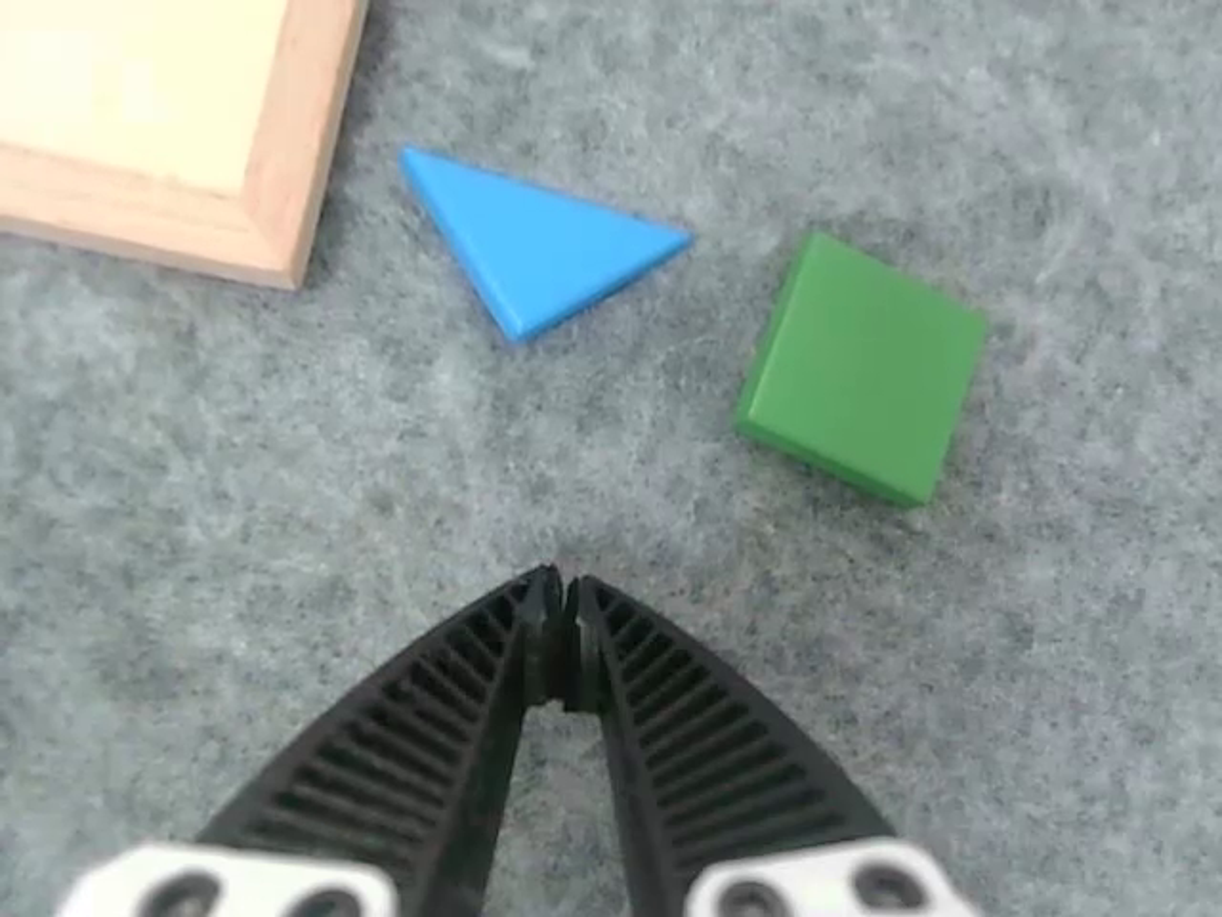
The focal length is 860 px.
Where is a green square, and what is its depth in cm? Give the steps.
Position in the image: (863, 367)
Endpoints: (826, 468), (904, 275)
Size in pixels = sqrt((904 - 826)**2 + (468 - 275)**2) = 208 px
Physical size ~ 3.6 cm
Depth = focal length * physical size / size in pixels = 860 * 3.6 / 208 = 14.9 cm
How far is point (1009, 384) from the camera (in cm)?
15.9
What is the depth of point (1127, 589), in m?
0.159
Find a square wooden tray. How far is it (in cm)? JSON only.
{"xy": [167, 125], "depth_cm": 13.2}
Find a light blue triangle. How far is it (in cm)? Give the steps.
Position in the image: (545, 253)
Endpoints: (504, 332), (548, 190)
Size in pixels = sqrt((548 - 504)**2 + (332 - 190)**2) = 149 px
Physical size ~ 2.4 cm
Depth = focal length * physical size / size in pixels = 860 * 2.4 / 149 = 13.9 cm
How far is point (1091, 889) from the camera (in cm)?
15.0
